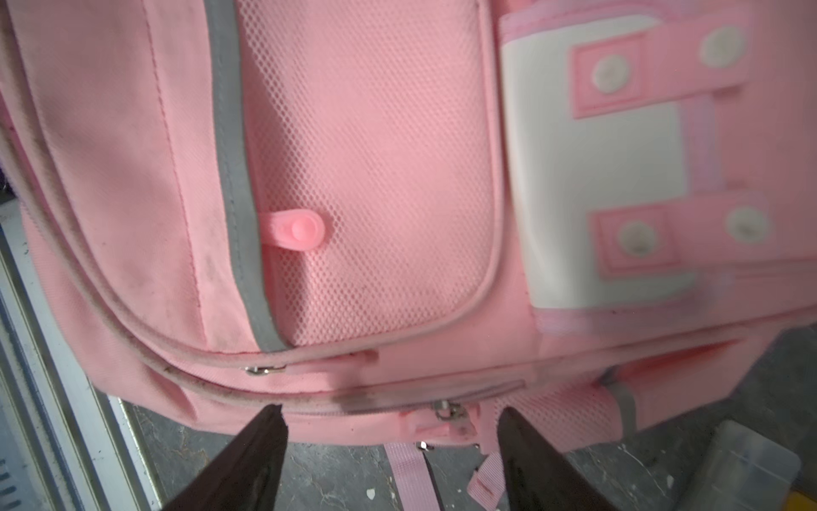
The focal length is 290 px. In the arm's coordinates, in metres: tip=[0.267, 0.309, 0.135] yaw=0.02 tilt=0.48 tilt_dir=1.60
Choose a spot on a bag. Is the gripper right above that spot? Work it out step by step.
Bag: at (398, 217)
Going straight down, the gripper lands at: (389, 393)
Error right in the picture ≈ 0.003 m
Error up in the picture ≈ 0.063 m
Picture right, in the arm's axes = (cos(yaw), sin(yaw)) = (cos(0.02), sin(0.02)) = (1.000, 0.020)
Picture up, in the arm's axes = (-sin(yaw), cos(yaw)) = (-0.020, 1.000)
Move = error right · picture right + error up · picture up = 0.003 · (1.000, 0.020) + 0.063 · (-0.020, 1.000) = (0.002, 0.063) m
Goal = tip + move = (0.267, 0.309) + (0.002, 0.063) = (0.269, 0.372) m
Distance to move = √(0.002² + 0.063²) = 0.063 m
Lined up (within 0.02 m)? 0.063 ≥ 0.02, so no
